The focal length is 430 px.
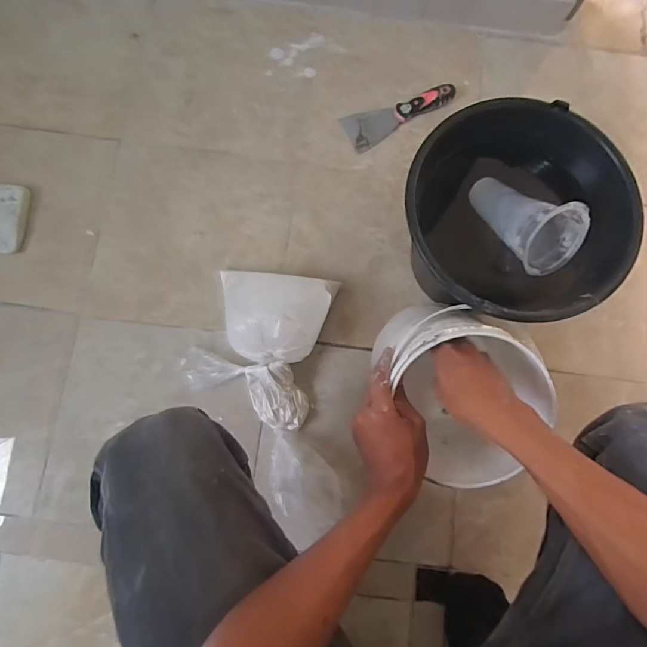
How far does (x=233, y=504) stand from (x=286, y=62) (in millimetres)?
708

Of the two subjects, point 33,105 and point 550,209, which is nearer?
point 550,209

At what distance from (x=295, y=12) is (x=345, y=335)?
1.883 feet

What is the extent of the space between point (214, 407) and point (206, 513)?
29.7 cm

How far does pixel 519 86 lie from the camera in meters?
0.735

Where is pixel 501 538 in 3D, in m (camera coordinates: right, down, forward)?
(0.259, 0.312, 0.627)

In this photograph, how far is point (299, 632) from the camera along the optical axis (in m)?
0.306

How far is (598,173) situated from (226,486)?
56.2 cm

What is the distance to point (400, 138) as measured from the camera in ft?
2.389

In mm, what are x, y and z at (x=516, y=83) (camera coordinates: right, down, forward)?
(328, -407, 735)

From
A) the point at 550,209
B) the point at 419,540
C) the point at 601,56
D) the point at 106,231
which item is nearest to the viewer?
the point at 550,209

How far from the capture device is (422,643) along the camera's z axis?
0.592 m

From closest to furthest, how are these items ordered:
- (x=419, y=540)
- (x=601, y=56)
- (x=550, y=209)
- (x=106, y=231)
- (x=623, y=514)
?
(x=623, y=514) → (x=550, y=209) → (x=419, y=540) → (x=106, y=231) → (x=601, y=56)

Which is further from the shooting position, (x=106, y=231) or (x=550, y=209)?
(x=106, y=231)

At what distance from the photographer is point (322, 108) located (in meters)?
0.731

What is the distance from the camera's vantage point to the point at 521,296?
0.582 m

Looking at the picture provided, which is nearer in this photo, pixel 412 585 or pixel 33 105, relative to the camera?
pixel 412 585

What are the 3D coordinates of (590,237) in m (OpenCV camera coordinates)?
(0.338, -0.108, 0.547)

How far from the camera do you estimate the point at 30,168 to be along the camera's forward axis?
674 mm

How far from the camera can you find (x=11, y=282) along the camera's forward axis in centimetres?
63.2

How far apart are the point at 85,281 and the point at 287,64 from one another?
19.32 inches

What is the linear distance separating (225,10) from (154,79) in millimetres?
171

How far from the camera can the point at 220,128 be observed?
723mm
